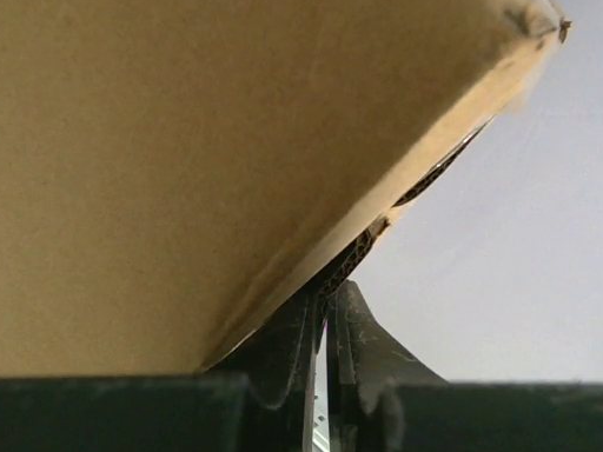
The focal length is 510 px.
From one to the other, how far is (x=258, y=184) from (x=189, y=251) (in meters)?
0.020

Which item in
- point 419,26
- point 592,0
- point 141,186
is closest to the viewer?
point 419,26

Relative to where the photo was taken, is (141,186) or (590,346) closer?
(141,186)

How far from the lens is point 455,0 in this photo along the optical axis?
71mm

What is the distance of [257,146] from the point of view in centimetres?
8.6

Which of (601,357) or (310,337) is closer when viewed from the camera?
(310,337)

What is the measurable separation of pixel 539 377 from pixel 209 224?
0.838 metres

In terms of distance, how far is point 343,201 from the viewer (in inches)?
3.31

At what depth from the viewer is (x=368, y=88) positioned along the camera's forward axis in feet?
0.256

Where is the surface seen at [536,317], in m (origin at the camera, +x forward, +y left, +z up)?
(0.777, -0.373, -0.145)

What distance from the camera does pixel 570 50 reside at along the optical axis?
708 mm

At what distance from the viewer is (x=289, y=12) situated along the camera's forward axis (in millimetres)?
78

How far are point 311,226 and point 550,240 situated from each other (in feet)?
2.524

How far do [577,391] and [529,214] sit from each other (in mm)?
802

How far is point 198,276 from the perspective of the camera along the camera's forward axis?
9.7 cm

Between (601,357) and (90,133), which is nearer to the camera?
(90,133)

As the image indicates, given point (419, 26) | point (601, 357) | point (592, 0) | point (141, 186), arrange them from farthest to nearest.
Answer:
1. point (601, 357)
2. point (592, 0)
3. point (141, 186)
4. point (419, 26)

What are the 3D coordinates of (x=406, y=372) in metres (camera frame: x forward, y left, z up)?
(0.078, -0.016, -0.023)

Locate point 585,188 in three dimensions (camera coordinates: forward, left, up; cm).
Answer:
(72.6, -42.5, 5.5)

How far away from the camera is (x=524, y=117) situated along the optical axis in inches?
29.26

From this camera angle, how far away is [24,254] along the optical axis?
108 mm
